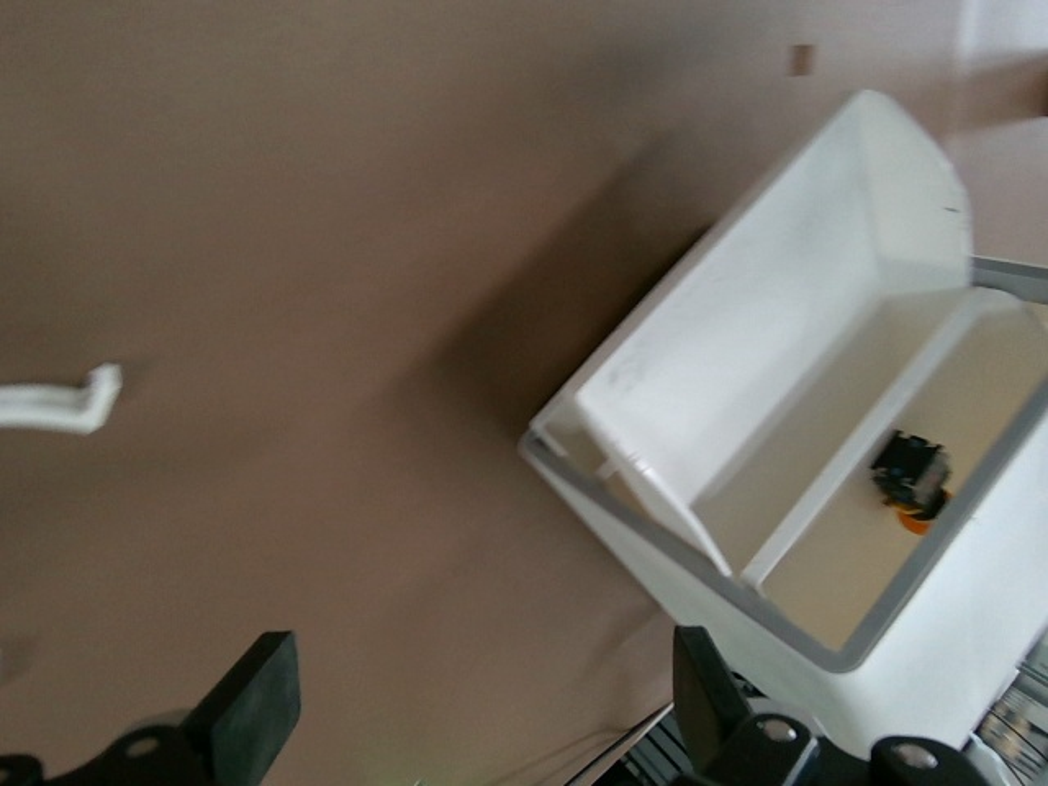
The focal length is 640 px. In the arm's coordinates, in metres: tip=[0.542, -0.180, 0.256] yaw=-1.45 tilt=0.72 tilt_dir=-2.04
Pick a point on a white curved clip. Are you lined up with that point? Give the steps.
White curved clip: pixel (49, 408)
Going straight down, the gripper lands at: (233, 347)
Gap right in the image ≈ -0.089 m
Gap up in the image ≈ -0.006 m
Image right, in the arm's axes = (cos(yaw), sin(yaw)) = (cos(-1.45), sin(-1.45)) = (0.121, -0.993)
Image up, in the arm's axes = (-sin(yaw), cos(yaw)) = (0.993, 0.121)
Move = gap right × image right + gap up × image up = -0.089 × (0.121, -0.993) + (-0.006) × (0.993, 0.121) = (-0.017, 0.088) m
Goal = tip + move = (0.542, -0.180) + (-0.017, 0.088) = (0.525, -0.092) m
Length of the move = √((-0.017)² + 0.088²) = 0.090 m
Lined up (within 0.02 m)? 0.090 ≥ 0.02, so no
